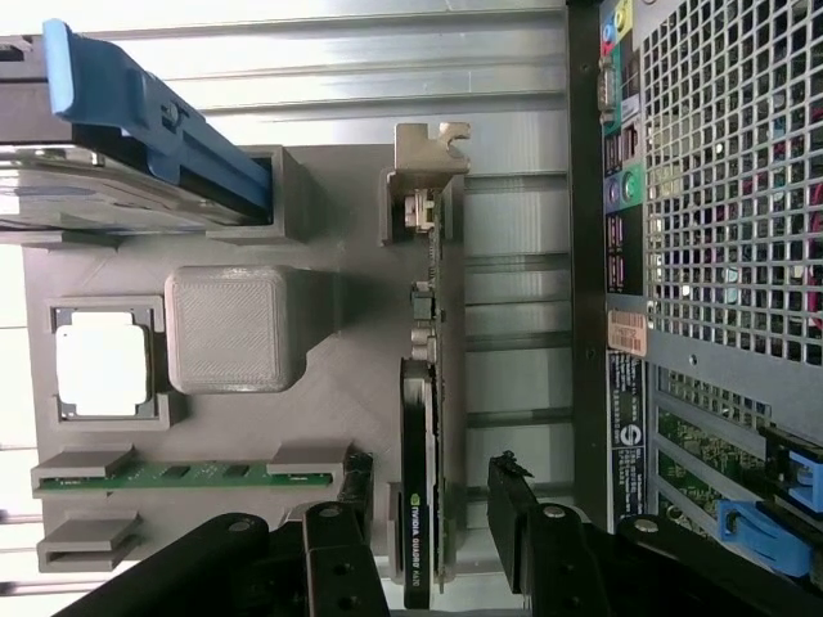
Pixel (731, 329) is 110 mm above the work surface.
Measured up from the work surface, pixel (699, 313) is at 90 mm.
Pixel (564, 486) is 0 mm above the work surface.
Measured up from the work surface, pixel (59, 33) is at 167 mm.
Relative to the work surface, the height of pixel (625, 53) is 43 mm.
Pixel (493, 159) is 0 mm above the work surface.
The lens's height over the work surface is 258 mm.
